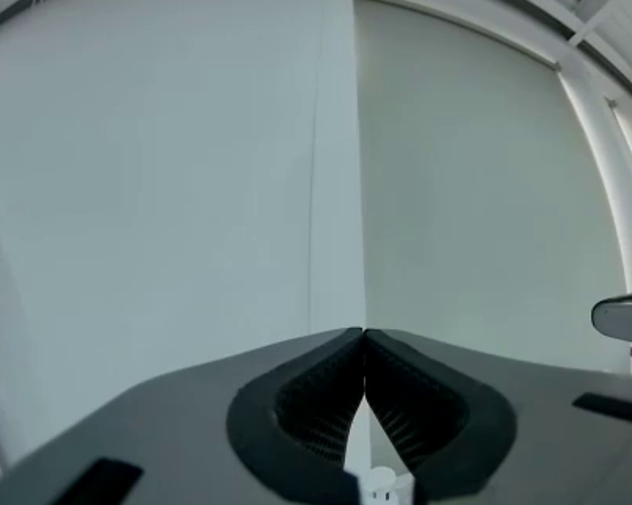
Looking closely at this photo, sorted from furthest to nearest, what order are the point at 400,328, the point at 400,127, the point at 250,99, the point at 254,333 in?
the point at 400,127 → the point at 400,328 → the point at 250,99 → the point at 254,333

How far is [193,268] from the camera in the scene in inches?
15.29

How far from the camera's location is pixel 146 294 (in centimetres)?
37.8

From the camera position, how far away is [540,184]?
0.632 meters

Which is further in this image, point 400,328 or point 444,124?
point 444,124

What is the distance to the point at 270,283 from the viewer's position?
0.392 meters

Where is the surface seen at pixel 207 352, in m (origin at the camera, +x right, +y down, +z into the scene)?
(-0.176, 0.162, 0.372)

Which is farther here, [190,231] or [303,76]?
[303,76]

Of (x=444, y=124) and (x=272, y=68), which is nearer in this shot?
(x=272, y=68)

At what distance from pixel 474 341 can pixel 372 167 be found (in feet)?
1.817

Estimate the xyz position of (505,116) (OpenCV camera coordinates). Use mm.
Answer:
(764, -541, 669)

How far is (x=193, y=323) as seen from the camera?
1.237 feet

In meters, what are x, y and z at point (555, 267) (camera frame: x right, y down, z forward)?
(0.834, 0.089, 0.588)

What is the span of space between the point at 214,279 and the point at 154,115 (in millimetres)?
378

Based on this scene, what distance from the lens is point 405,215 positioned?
1.908 ft

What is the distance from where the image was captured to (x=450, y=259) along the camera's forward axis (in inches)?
22.42

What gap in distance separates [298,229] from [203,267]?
171 millimetres

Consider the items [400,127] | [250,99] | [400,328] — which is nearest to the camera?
[250,99]

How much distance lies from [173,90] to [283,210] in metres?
0.395

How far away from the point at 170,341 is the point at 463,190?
0.791 metres

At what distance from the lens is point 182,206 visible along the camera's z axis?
0.400 meters

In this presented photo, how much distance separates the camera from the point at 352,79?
46.4 cm

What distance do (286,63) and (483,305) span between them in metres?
0.815
